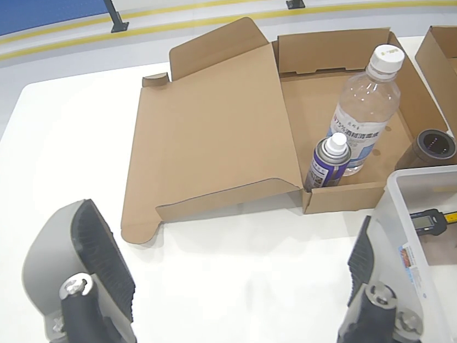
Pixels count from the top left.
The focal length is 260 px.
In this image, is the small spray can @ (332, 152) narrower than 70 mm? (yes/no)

yes

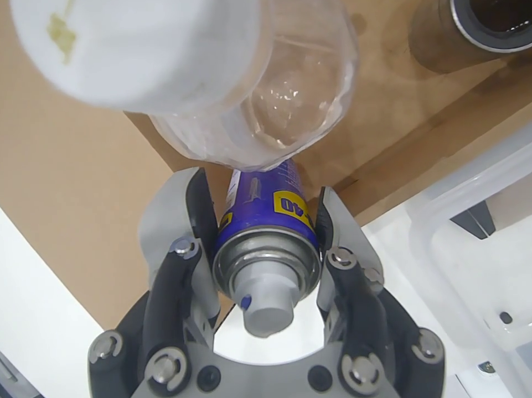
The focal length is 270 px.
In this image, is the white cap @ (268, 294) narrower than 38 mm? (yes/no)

yes

